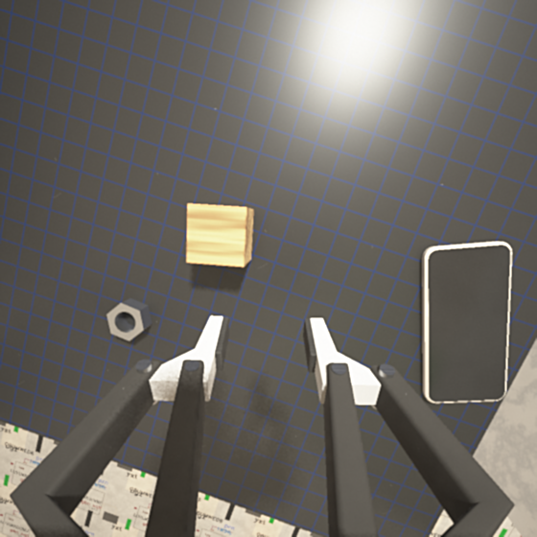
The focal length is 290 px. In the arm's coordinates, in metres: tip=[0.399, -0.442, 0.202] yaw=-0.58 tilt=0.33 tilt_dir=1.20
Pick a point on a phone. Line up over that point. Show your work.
Phone: at (465, 321)
Spot straight below the gripper: (279, 267)
Gap right in the image ≈ 0.163 m
Gap up in the image ≈ -0.041 m
Image right, in the arm's axes = (cos(yaw), sin(yaw)) = (cos(-0.58), sin(-0.58)) = (0.836, -0.548)
Image up, in the arm's axes = (-sin(yaw), cos(yaw)) = (0.548, 0.836)
Move = gap right × image right + gap up × image up = 0.163 × (0.836, -0.548) + (-0.041) × (0.548, 0.836) = (0.114, -0.124) m
Goal = tip + move = (0.399, -0.442) + (0.114, -0.124) = (0.513, -0.566) m
Length of the move = √(0.114² + (-0.124)²) = 0.168 m
Lined up already (within 0.02 m)? 0.168 ≥ 0.02, so no
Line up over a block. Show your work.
Block: at (219, 235)
Spot straight below the gripper: (279, 267)
Gap right in the image ≈ -0.045 m
Gap up in the image ≈ 0.032 m
Image right, in the arm's axes = (cos(yaw), sin(yaw)) = (cos(-0.58), sin(-0.58)) = (0.836, -0.548)
Image up, in the arm's axes = (-sin(yaw), cos(yaw)) = (0.548, 0.836)
Move = gap right × image right + gap up × image up = -0.045 × (0.836, -0.548) + 0.032 × (0.548, 0.836) = (-0.020, 0.051) m
Goal = tip + move = (0.399, -0.442) + (-0.020, 0.051) = (0.379, -0.391) m
Length of the move = √((-0.020)² + 0.051²) = 0.055 m
Lined up already (within 0.02 m)? 0.055 ≥ 0.02, so no
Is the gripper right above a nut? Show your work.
Nut: at (121, 321)
Spot straight below the gripper: (279, 267)
Gap right in the image ≈ -0.150 m
Gap up in the image ≈ -0.055 m
Image right, in the arm's axes = (cos(yaw), sin(yaw)) = (cos(-0.58), sin(-0.58)) = (0.836, -0.548)
Image up, in the arm's axes = (-sin(yaw), cos(yaw)) = (0.548, 0.836)
Move = gap right × image right + gap up × image up = -0.150 × (0.836, -0.548) + (-0.055) × (0.548, 0.836) = (-0.156, 0.036) m
Goal = tip + move = (0.399, -0.442) + (-0.156, 0.036) = (0.243, -0.406) m
Length of the move = √((-0.156)² + 0.036²) = 0.160 m
Lined up (within 0.02 m)? 0.160 ≥ 0.02, so no
